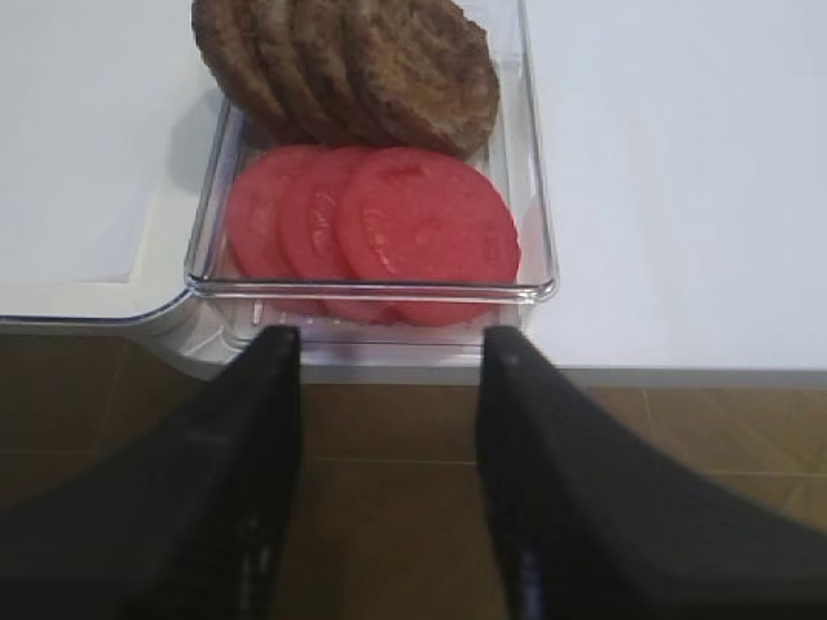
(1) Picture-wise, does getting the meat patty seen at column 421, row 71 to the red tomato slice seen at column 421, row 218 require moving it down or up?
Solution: Down.
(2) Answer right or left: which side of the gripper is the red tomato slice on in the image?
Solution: Right.
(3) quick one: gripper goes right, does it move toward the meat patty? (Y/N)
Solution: Y.
